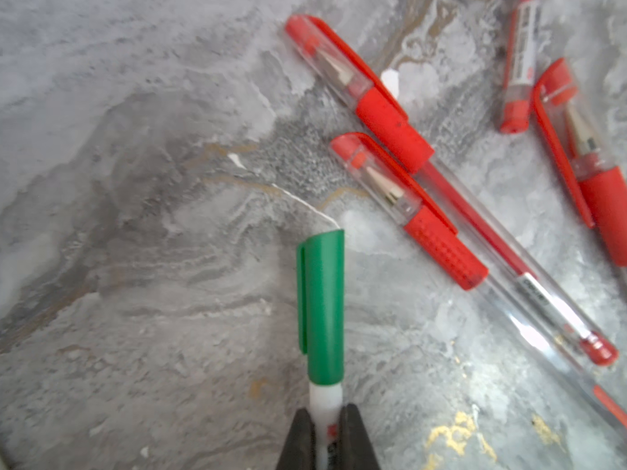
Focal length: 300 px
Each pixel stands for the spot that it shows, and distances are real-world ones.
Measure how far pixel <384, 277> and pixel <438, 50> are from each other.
Looks like 8 centimetres.
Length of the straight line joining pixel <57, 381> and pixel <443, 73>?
Approximately 18 centimetres.
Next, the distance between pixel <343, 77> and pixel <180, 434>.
Just about 13 centimetres.
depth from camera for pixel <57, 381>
The depth is 12 centimetres.
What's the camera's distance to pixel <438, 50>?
Roughly 11 centimetres.
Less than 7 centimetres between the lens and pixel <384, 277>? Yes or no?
no
